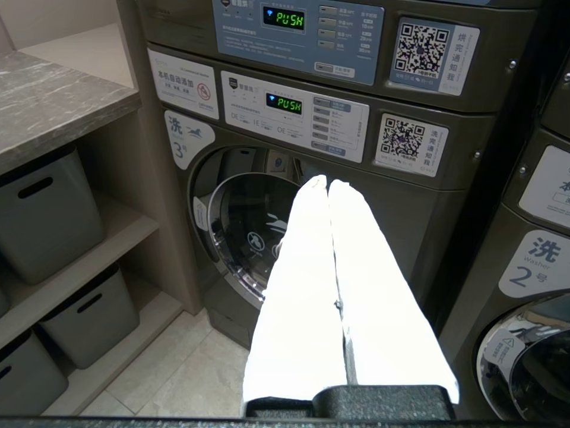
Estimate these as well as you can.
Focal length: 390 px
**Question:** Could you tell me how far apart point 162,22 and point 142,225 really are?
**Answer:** Around 25.6 inches, point to point.

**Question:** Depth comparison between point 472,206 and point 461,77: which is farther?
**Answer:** Point 472,206 is the more distant one.

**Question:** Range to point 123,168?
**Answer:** Depth: 43.8 inches.

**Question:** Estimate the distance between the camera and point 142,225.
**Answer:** Its depth is about 46.8 inches.

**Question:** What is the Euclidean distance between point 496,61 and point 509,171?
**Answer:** Just about 6.9 inches.

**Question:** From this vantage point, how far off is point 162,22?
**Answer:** 27.6 inches or so.

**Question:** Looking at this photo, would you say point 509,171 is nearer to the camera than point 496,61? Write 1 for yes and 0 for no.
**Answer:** 0

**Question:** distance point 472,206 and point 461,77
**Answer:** About 9.5 inches, straight-line.

